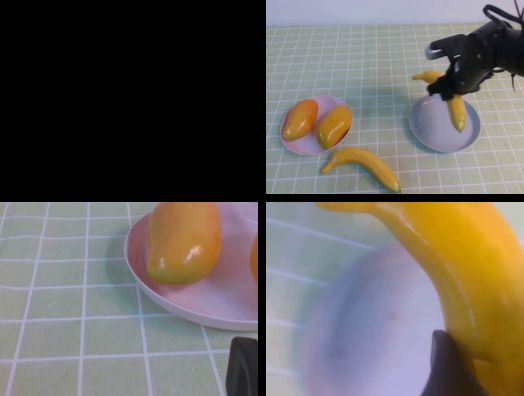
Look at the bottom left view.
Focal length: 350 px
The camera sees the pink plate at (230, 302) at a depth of 29.7 cm.
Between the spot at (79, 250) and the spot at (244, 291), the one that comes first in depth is the spot at (244, 291).
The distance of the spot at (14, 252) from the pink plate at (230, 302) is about 21.4 cm.
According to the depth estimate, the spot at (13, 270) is 33.3 cm from the camera.
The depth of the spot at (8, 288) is 31.4 cm.
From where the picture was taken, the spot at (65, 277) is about 32.5 cm away.
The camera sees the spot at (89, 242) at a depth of 36.6 cm.
